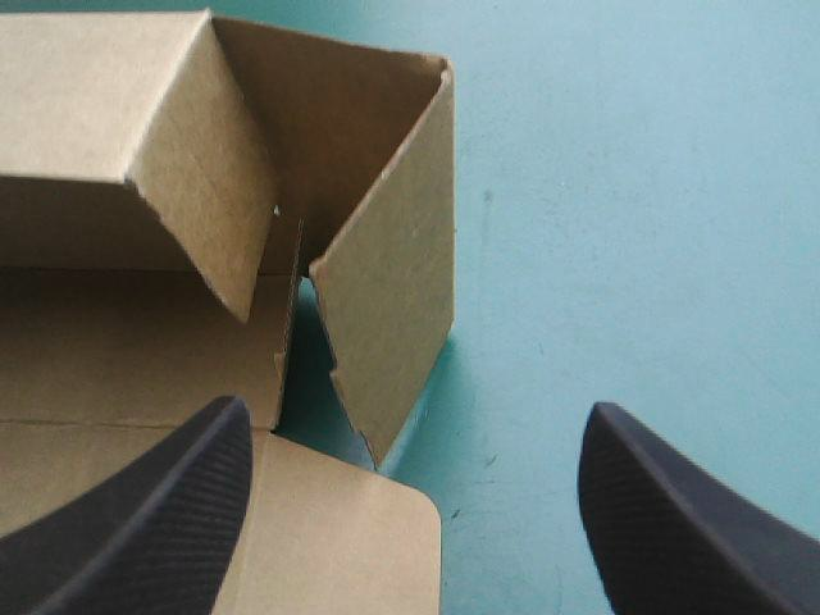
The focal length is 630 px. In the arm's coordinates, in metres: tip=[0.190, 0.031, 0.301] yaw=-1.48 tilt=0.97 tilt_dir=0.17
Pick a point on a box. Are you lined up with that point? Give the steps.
Box: pixel (251, 127)
Going straight down, the gripper lands at: (460, 608)
Offset right in the image ≈ -0.089 m
Offset up in the image ≈ 0.191 m
Image right, in the arm's axes = (cos(yaw), sin(yaw)) = (cos(-1.48), sin(-1.48)) = (0.091, -0.996)
Image up, in the arm's axes = (-sin(yaw), cos(yaw)) = (0.996, 0.091)
Move = offset right × image right + offset up × image up = -0.089 × (0.091, -0.996) + 0.191 × (0.996, 0.091) = (0.182, 0.106) m
Target = tip + move = (0.190, 0.031) + (0.182, 0.106) = (0.372, 0.137) m
Distance to move = √(0.182² + 0.106²) = 0.211 m
Lined up (within 0.02 m)? 0.211 ≥ 0.02, so no
